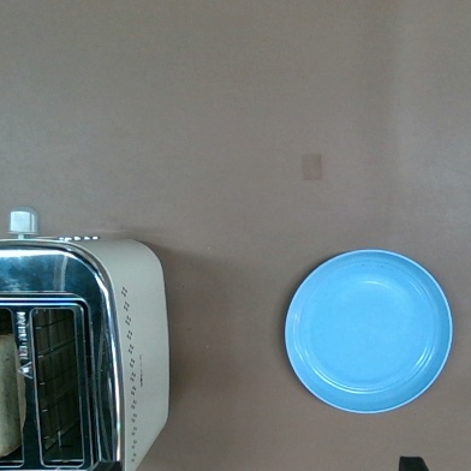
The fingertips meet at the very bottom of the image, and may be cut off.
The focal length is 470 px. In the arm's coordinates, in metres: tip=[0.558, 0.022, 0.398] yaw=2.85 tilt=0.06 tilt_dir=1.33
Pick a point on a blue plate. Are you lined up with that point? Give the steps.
Blue plate: at (370, 332)
Spot straight below the gripper: (284, 296)
Error right in the image ≈ 0.104 m
Error up in the image ≈ -0.046 m
Image right, in the arm's axes = (cos(yaw), sin(yaw)) = (cos(2.85), sin(2.85)) = (-0.958, 0.287)
Image up, in the arm's axes = (-sin(yaw), cos(yaw)) = (-0.287, -0.958)
Move = error right · image right + error up · image up = 0.104 · (-0.958, 0.287) + (-0.046) · (-0.287, -0.958) = (-0.086, 0.074) m
Target = tip + move = (0.558, 0.022) + (-0.086, 0.074) = (0.472, 0.096) m
Length of the move = √((-0.086)² + 0.074²) = 0.113 m
Lined up (within 0.02 m)? 0.113 ≥ 0.02, so no
